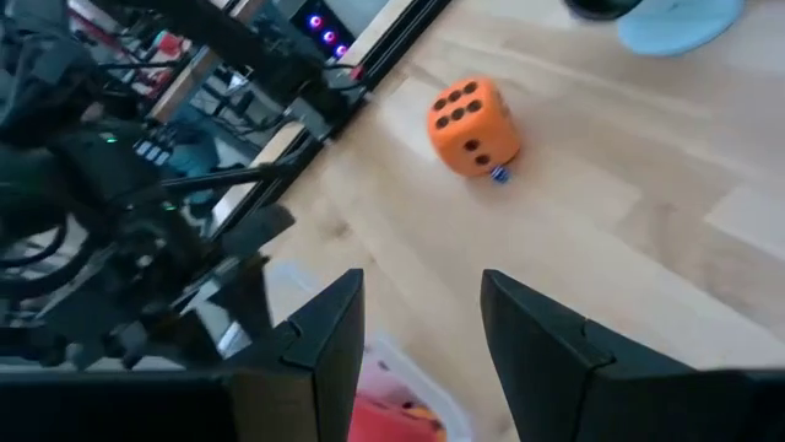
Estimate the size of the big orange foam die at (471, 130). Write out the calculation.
True span ≈ 10.3 cm
Endpoints: (450, 87), (491, 169)
Span in pixels = √((491 - 450)² + (169 - 87)²) = 92 px
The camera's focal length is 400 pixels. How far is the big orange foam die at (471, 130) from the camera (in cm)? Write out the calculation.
Distance = focal length · true span / span in pixels = 400 · 10.3 / 92 = 44.8 cm
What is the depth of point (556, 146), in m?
0.429
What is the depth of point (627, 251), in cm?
33.9
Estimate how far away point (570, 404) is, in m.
0.064
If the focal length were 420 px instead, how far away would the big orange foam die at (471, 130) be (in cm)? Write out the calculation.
Distance = focal length · true span / span in pixels = 420 · 10.3 / 92 = 47.0 cm
